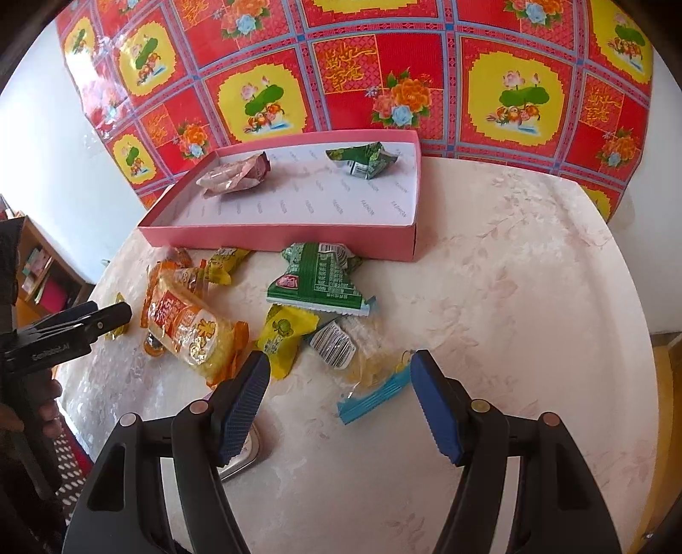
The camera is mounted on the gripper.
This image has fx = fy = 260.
### Estimate how far from the lens the spot at pixel 459,427 is.
2.5 inches, roughly.

### Estimate how far from the lens the spot at pixel 223,333 is.
5.4 inches, roughly.

### Estimate how far from the lens the spot at pixel 514,231 is.
6.9 inches, roughly.

